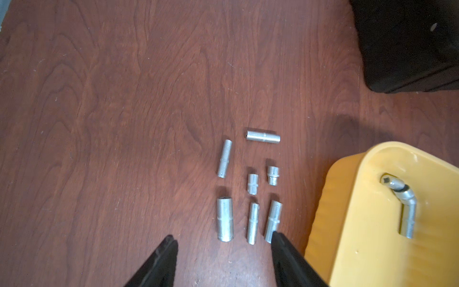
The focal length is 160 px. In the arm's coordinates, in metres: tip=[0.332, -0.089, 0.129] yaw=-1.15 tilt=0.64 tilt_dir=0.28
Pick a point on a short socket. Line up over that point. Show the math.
Short socket: at (273, 170)
Where the gripper would land: (217, 205)
Error right in the image ≈ 0.072 m
Error up in the image ≈ 0.039 m
Image right, in the arm's axes = (cos(yaw), sin(yaw)) = (cos(-1.15), sin(-1.15)) = (0.408, -0.913)
Image up, in the arm's axes = (-sin(yaw), cos(yaw)) = (0.913, 0.408)
Move = error right · image right + error up · image up = 0.072 · (0.408, -0.913) + 0.039 · (0.913, 0.408) = (0.065, -0.050) m
Target = tip + move = (0.332, -0.089) + (0.065, -0.050) = (0.397, -0.139) m
Distance to move = √(0.065² + (-0.050)²) = 0.082 m
Lined up before the move (within 0.02 m)? 0.082 ≥ 0.02, so no
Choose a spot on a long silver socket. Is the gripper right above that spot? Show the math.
Long silver socket: at (276, 205)
Where the gripper would land: (217, 205)
Error right in the image ≈ 0.075 m
Error up in the image ≈ -0.003 m
Image right, in the arm's axes = (cos(yaw), sin(yaw)) = (cos(-1.15), sin(-1.15)) = (0.408, -0.913)
Image up, in the arm's axes = (-sin(yaw), cos(yaw)) = (0.913, 0.408)
Move = error right · image right + error up · image up = 0.075 · (0.408, -0.913) + (-0.003) · (0.913, 0.408) = (0.028, -0.070) m
Target = tip + move = (0.332, -0.089) + (0.028, -0.070) = (0.360, -0.159) m
Distance to move = √(0.028² + (-0.070)²) = 0.075 m
Lined up (within 0.02 m)? 0.075 ≥ 0.02, so no
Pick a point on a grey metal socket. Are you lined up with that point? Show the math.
Grey metal socket: at (227, 146)
Where the gripper would land: (217, 205)
Error right in the image ≈ 0.013 m
Error up in the image ≈ 0.070 m
Image right, in the arm's axes = (cos(yaw), sin(yaw)) = (cos(-1.15), sin(-1.15)) = (0.408, -0.913)
Image up, in the arm's axes = (-sin(yaw), cos(yaw)) = (0.913, 0.408)
Move = error right · image right + error up · image up = 0.013 · (0.408, -0.913) + 0.070 · (0.913, 0.408) = (0.069, 0.017) m
Target = tip + move = (0.332, -0.089) + (0.069, 0.017) = (0.401, -0.072) m
Distance to move = √(0.069² + 0.017²) = 0.071 m
Lined up (within 0.02 m)? 0.071 ≥ 0.02, so no
